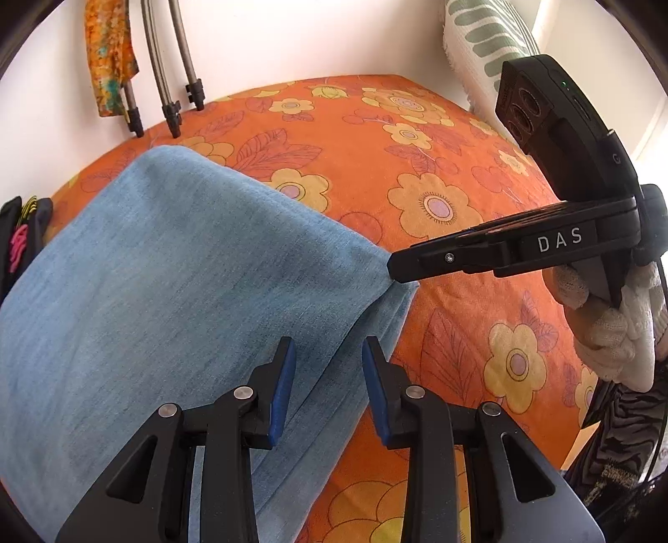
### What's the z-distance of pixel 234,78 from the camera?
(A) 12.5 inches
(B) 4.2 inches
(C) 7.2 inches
A

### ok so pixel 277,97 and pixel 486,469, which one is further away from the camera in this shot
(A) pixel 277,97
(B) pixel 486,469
A

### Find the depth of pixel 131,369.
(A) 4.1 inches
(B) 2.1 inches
A

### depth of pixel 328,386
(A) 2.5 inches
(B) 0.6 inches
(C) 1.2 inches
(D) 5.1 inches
D

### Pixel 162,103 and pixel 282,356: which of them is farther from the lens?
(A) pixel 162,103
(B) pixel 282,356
A

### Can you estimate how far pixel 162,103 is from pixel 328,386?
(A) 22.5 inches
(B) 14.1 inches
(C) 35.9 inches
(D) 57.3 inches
B

